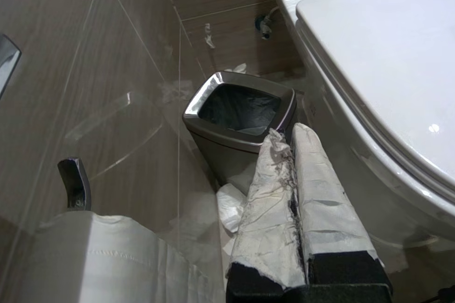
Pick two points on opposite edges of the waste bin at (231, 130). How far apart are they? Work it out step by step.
True size ≈ 24.5 cm
Edge pixels: (207, 161), (270, 80)
Size in pixels = sqrt((270 - 207)^2 + (161 - 80)^2) = 103 px
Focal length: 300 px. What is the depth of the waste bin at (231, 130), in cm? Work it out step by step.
Depth = focal length * true size / size in pixels = 300 * 24.5 / 103 = 71.4 cm
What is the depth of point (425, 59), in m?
0.432
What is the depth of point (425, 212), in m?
0.384
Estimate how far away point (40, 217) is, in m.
0.259
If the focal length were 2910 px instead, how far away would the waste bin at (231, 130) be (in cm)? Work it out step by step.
Depth = focal length * true size / size in pixels = 2910 * 24.5 / 103 = 692.2 cm
